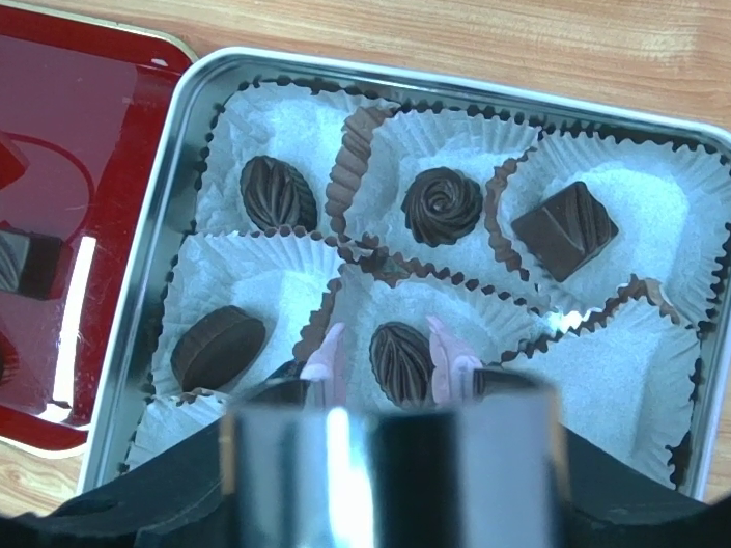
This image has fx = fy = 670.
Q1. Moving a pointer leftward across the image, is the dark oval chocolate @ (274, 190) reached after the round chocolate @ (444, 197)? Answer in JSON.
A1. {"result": "yes"}

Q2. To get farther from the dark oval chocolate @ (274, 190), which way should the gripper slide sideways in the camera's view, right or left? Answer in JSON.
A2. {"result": "right"}

